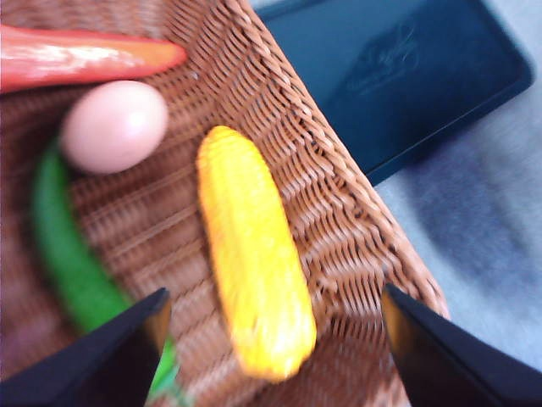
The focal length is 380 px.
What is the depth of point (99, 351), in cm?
8.3
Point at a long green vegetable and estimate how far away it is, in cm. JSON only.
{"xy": [71, 264], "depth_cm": 19.2}
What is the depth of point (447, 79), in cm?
33.7
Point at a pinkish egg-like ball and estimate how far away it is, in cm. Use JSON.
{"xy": [115, 125], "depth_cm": 21.0}
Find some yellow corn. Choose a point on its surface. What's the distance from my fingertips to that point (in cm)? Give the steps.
Where the fingertips would meet: at (280, 296), depth ≈ 12.3 cm
Yellow corn: at (254, 280), depth ≈ 19.4 cm
Forward = object depth − fingertip depth = 19.4 − 12.3 = 7.1 cm
Right of the fingertips ≈ -1.3 cm
Down from the fingertips ≈ 0.9 cm
Straight-line distance = √(forward² + right² + down²) = √(7.1² + (-1.3)² + 0.9²) = 7.3 cm
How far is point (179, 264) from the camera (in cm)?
23.4
